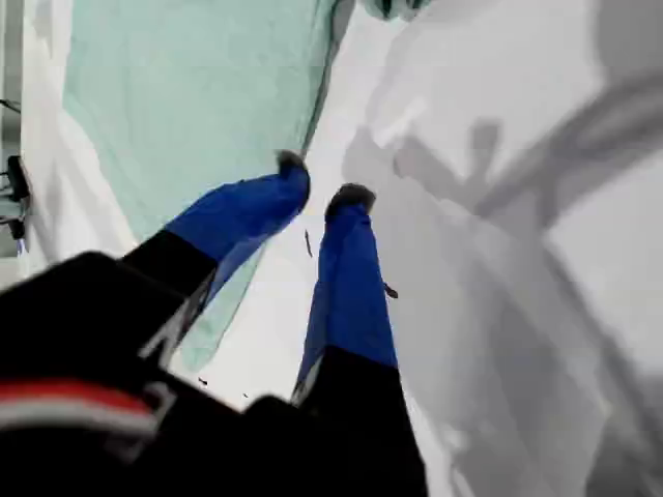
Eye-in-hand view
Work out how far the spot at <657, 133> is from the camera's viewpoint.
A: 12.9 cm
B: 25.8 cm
A
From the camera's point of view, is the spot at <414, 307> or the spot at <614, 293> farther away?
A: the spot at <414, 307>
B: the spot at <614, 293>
A
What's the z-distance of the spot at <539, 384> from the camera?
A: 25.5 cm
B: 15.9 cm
B
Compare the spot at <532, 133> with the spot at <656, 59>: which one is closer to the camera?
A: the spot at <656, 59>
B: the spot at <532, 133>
A
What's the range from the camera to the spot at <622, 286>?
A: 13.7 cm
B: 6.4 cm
A
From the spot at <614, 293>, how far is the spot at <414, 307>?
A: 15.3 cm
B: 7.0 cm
B
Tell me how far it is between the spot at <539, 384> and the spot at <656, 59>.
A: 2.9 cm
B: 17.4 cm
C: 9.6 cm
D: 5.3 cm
C
